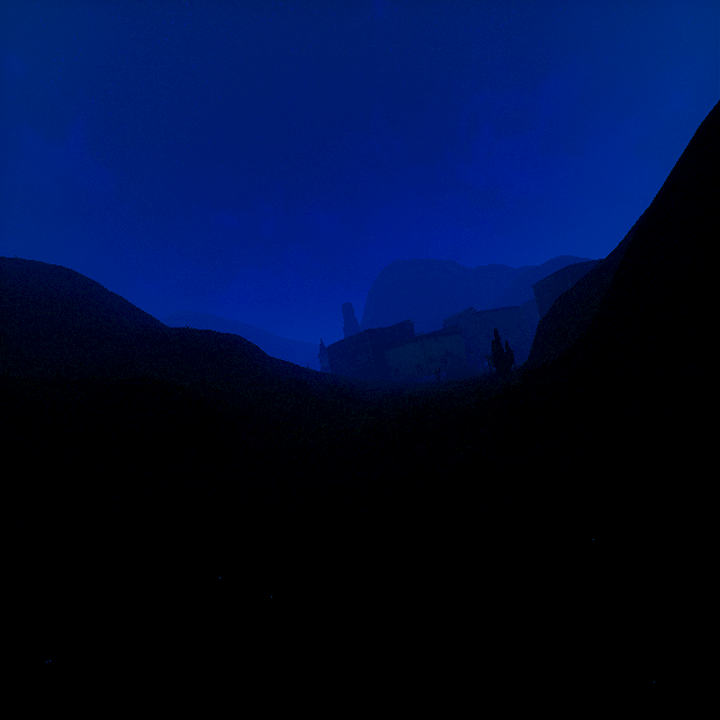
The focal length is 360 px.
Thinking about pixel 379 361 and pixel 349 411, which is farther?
pixel 379 361

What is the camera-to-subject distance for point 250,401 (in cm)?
2006

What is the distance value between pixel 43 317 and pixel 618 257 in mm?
40587

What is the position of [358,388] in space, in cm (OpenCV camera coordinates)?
(-20, 341, 4278)

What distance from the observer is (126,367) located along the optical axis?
24.1 meters

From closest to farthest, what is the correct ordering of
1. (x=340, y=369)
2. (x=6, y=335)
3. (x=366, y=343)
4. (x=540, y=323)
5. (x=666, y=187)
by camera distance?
(x=666, y=187), (x=6, y=335), (x=540, y=323), (x=366, y=343), (x=340, y=369)

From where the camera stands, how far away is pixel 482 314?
74.9 metres

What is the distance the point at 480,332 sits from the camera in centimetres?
7444

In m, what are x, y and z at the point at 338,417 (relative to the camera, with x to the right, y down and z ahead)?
(-1.32, 3.48, 21.62)

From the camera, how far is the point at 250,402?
19.7 meters

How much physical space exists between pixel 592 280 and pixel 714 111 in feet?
55.8

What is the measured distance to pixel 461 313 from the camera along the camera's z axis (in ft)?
259

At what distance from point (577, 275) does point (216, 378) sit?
4503 cm

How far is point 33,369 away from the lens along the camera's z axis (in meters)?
20.0

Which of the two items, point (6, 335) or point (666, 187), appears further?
point (6, 335)

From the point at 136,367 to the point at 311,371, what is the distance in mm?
25606

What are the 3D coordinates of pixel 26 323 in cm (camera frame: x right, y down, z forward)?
(-2328, -255, 2512)

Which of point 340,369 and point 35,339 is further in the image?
point 340,369

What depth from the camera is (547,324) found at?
26.8 metres

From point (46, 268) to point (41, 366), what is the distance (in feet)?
81.8

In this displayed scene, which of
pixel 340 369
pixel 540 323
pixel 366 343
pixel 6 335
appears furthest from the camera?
pixel 340 369

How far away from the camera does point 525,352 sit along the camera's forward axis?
7650 cm

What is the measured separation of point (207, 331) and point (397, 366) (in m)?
36.7
